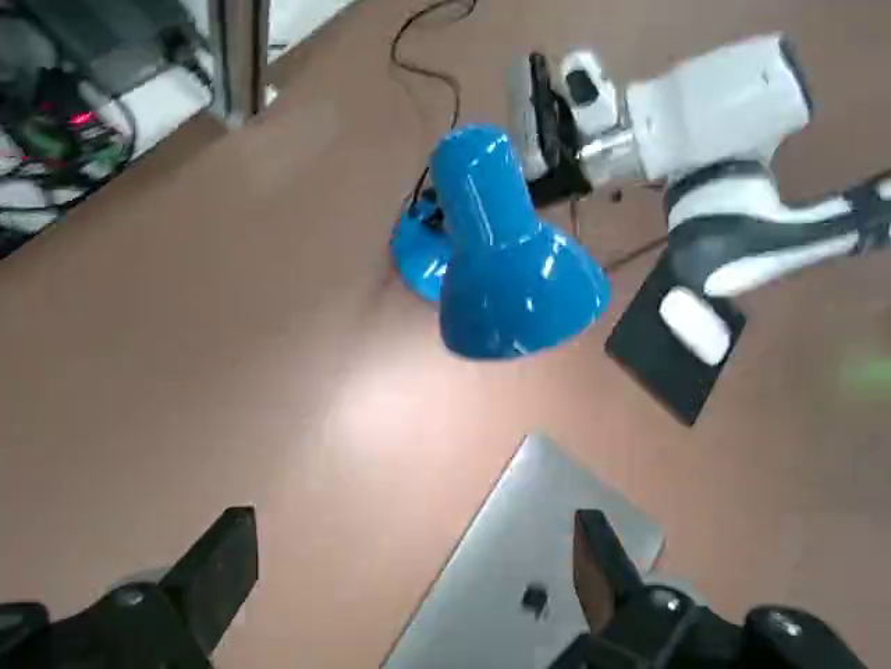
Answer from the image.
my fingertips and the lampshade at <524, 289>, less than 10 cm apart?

No

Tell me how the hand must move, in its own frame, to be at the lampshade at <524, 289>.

4.8 cm to the right; 6.1 cm up; 15.5 cm forward

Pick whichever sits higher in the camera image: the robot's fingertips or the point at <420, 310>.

The point at <420, 310>

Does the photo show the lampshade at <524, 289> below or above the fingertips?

Above

